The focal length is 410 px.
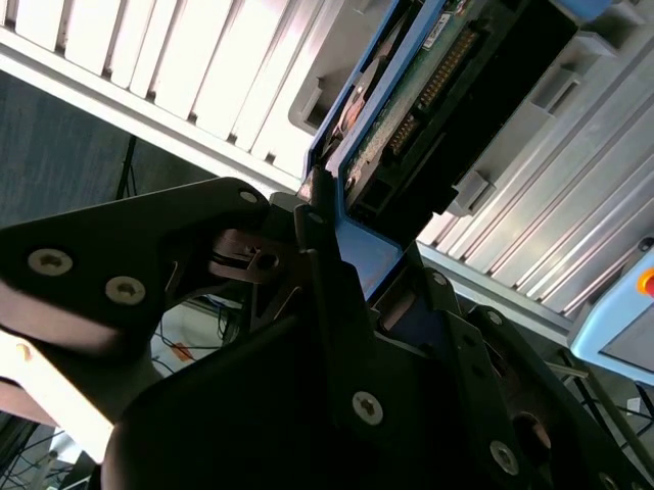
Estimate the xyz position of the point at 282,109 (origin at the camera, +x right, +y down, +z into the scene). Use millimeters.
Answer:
(-40, -122, 369)

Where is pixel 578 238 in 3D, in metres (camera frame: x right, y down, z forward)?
(0.275, -0.005, 0.436)

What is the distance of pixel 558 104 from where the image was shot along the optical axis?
337mm

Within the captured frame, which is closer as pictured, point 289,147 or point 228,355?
point 228,355

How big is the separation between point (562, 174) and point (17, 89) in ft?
4.637

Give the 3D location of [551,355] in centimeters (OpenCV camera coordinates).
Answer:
(91.8, 46.0, 163.3)

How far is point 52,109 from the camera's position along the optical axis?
1191 millimetres

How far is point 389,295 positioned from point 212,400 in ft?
0.275

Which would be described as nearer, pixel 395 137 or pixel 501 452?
pixel 501 452

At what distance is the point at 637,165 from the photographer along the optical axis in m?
0.394

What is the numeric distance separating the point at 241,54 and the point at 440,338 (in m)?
0.325

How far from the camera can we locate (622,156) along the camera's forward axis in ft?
1.277

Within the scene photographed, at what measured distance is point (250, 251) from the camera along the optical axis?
10.7 centimetres

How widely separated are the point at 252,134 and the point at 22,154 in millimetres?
1267

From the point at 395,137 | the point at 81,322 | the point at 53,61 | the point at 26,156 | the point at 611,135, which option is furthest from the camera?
the point at 26,156

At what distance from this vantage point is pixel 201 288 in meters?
0.105

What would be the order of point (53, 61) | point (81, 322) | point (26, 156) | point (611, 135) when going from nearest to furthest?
point (81, 322), point (53, 61), point (611, 135), point (26, 156)

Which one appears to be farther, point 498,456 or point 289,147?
point 289,147

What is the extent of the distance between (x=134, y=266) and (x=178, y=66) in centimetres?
33.1

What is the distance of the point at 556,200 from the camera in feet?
1.354

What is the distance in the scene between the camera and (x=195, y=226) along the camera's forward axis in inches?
3.60

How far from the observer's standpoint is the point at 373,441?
2.49 inches

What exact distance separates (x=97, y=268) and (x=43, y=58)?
38.1 centimetres
